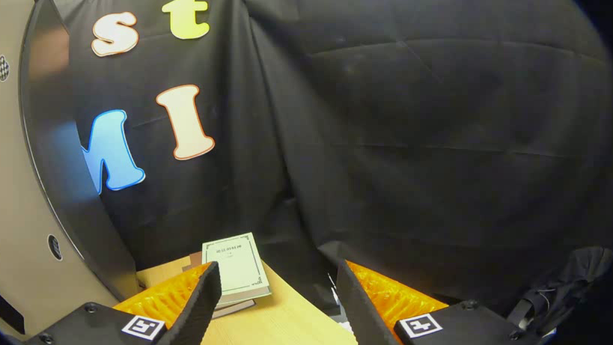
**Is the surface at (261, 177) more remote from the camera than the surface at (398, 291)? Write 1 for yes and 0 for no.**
1

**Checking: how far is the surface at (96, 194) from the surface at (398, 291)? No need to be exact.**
Approximately 682 mm

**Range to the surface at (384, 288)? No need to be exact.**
Approximately 108 mm

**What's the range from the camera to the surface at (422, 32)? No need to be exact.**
Approximately 529 mm

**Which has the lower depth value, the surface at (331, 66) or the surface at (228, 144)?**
The surface at (331, 66)

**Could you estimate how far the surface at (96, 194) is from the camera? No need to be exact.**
Approximately 443 mm

